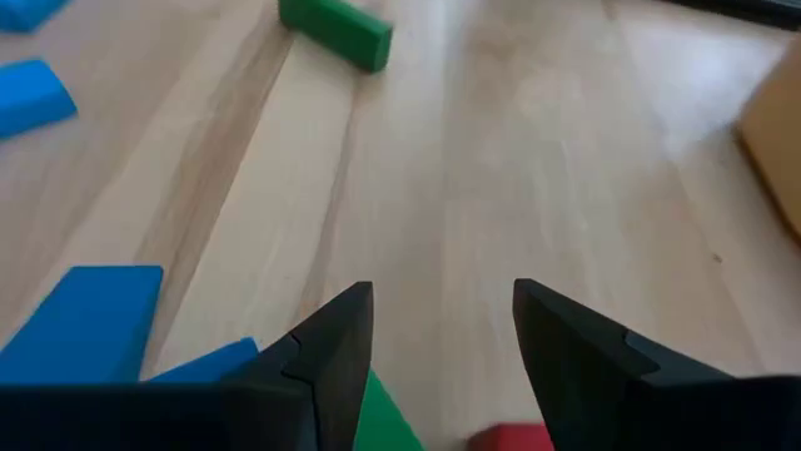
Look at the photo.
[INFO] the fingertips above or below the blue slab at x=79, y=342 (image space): above
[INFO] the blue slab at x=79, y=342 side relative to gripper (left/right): left
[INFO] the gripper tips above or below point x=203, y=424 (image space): above
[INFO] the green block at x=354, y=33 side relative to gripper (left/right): left
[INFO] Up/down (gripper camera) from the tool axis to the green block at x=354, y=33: up
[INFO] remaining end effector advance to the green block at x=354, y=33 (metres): 0.16
